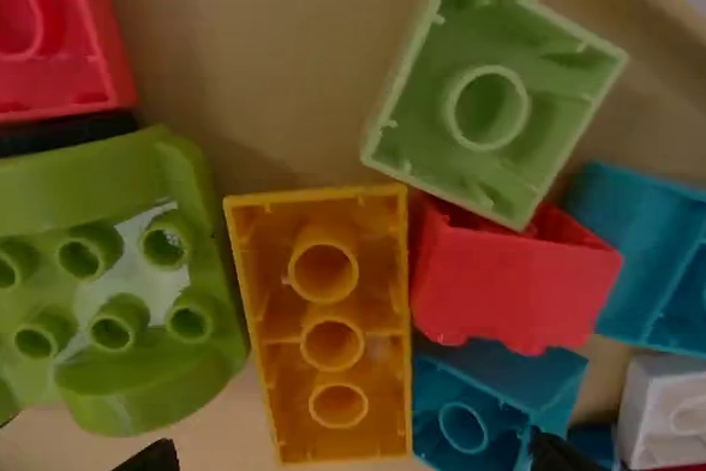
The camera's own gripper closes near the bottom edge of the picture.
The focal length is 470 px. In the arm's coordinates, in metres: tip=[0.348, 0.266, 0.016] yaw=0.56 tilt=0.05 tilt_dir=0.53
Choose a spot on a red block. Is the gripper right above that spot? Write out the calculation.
Red block: pixel (506, 282)
Spot straight below the gripper: (352, 417)
Error right in the picture ≈ 0.027 m
Error up in the picture ≈ 0.037 m
Picture right, in the arm's axes = (cos(yaw), sin(yaw)) = (cos(0.56), sin(0.56)) = (0.847, 0.531)
Picture up, in the arm's axes = (-sin(yaw), cos(yaw)) = (-0.531, 0.847)
Move = error right × picture right + error up × picture up = 0.027 × (0.847, 0.531) + 0.037 × (-0.531, 0.847) = (0.003, 0.046) m
Goal = tip + move = (0.348, 0.266) + (0.003, 0.046) = (0.351, 0.312) m
Distance to move = √(0.003² + 0.046²) = 0.046 m
Lined up (within 0.02 m)? 0.046 ≥ 0.02, so no
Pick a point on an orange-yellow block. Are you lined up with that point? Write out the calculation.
Orange-yellow block: pixel (333, 326)
Spot straight below the gripper: (352, 417)
Error right in the picture ≈ -0.004 m
Error up in the picture ≈ 0.020 m
Picture right, in the arm's axes = (cos(yaw), sin(yaw)) = (cos(0.56), sin(0.56)) = (0.847, 0.531)
Picture up, in the arm's axes = (-sin(yaw), cos(yaw)) = (-0.531, 0.847)
Move = error right × picture right + error up × picture up = -0.004 × (0.847, 0.531) + 0.020 × (-0.531, 0.847) = (-0.014, 0.015) m
Goal = tip + move = (0.348, 0.266) + (-0.014, 0.015) = (0.334, 0.281) m
Distance to move = √((-0.014)² + 0.015²) = 0.021 m
Lined up (within 0.02 m)? 0.021 ≥ 0.02, so no
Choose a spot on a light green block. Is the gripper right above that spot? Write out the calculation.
Light green block: pixel (494, 108)
Spot straight below the gripper: (352, 417)
Error right in the picture ≈ 0.026 m
Error up in the picture ≈ 0.065 m
Picture right, in the arm's axes = (cos(yaw), sin(yaw)) = (cos(0.56), sin(0.56)) = (0.847, 0.531)
Picture up, in the arm's axes = (-sin(yaw), cos(yaw)) = (-0.531, 0.847)
Move = error right × picture right + error up × picture up = 0.026 × (0.847, 0.531) + 0.065 × (-0.531, 0.847) = (-0.012, 0.069) m
Goal = tip + move = (0.348, 0.266) + (-0.012, 0.069) = (0.336, 0.335) m
Distance to move = √((-0.012)² + 0.069²) = 0.070 m
Lined up (within 0.02 m)? 0.070 ≥ 0.02, so no
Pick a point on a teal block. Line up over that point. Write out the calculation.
Teal block: pixel (470, 410)
Spot straight below the gripper: (352, 417)
Error right in the picture ≈ 0.029 m
Error up in the picture ≈ -0.005 m
Picture right, in the arm's axes = (cos(yaw), sin(yaw)) = (cos(0.56), sin(0.56)) = (0.847, 0.531)
Picture up, in the arm's axes = (-sin(yaw), cos(yaw)) = (-0.531, 0.847)
Move = error right × picture right + error up × picture up = 0.029 × (0.847, 0.531) + (-0.005) × (-0.531, 0.847) = (0.027, 0.011) m
Goal = tip + move = (0.348, 0.266) + (0.027, 0.011) = (0.375, 0.277) m
Distance to move = √(0.027² + 0.011²) = 0.029 m
Lined up before the move (within 0.02 m)? 0.029 ≥ 0.02, so no
